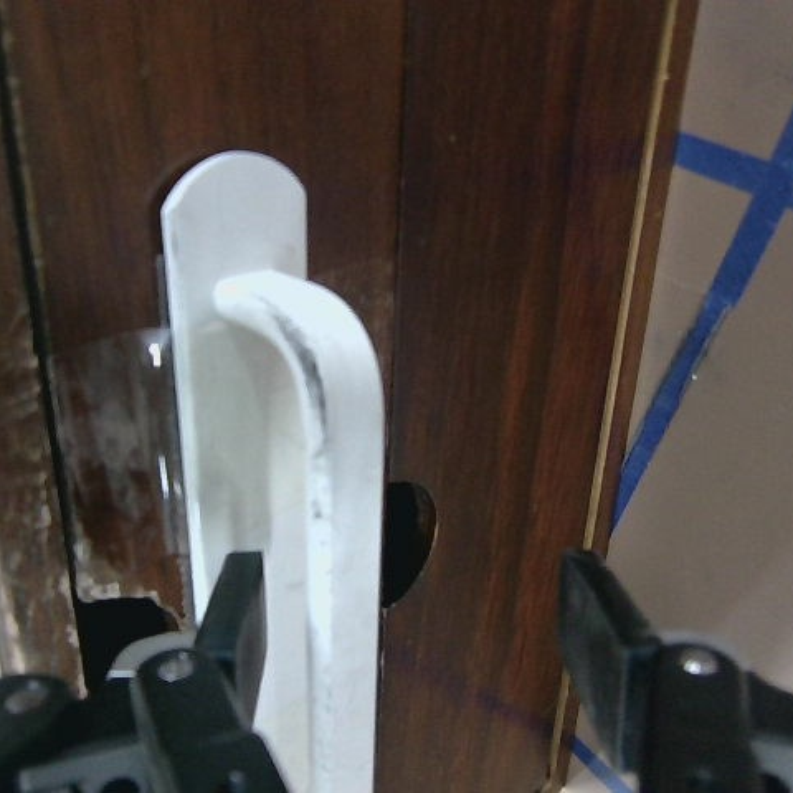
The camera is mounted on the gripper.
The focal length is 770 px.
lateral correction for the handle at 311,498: left
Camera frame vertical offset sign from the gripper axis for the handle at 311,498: up
